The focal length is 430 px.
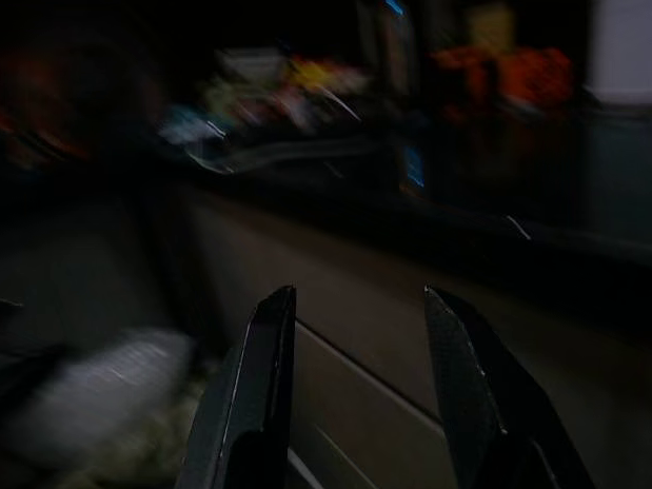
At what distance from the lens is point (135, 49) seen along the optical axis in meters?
0.909

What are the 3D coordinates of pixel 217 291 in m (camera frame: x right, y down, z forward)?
(-0.266, 0.113, 1.043)

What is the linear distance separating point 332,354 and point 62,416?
629 mm

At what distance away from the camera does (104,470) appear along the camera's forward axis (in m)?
0.762

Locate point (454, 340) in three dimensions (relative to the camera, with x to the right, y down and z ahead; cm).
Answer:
(2.7, 2.0, 9.1)

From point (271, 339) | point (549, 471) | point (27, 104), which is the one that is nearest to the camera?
point (549, 471)

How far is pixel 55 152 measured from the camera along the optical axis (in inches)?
34.43

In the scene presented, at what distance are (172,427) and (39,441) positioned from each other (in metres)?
0.281

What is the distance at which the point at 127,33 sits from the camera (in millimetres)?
896

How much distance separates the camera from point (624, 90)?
1.554 ft

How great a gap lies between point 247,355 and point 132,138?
977mm

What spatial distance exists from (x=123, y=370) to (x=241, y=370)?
0.950 meters

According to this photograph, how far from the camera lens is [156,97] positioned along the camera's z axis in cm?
93.5

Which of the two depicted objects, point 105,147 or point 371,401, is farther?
point 105,147

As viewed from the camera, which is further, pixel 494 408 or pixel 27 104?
pixel 27 104

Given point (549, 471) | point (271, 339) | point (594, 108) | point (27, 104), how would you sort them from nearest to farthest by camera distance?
point (549, 471)
point (271, 339)
point (594, 108)
point (27, 104)

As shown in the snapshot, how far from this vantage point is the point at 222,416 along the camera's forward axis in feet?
0.227

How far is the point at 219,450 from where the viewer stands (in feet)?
0.211

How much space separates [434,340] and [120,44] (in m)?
1.014

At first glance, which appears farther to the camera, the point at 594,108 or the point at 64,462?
the point at 64,462

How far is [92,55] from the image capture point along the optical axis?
0.870m

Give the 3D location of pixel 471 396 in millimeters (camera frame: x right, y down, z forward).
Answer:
(27, 28, 79)

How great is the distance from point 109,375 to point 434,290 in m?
0.957
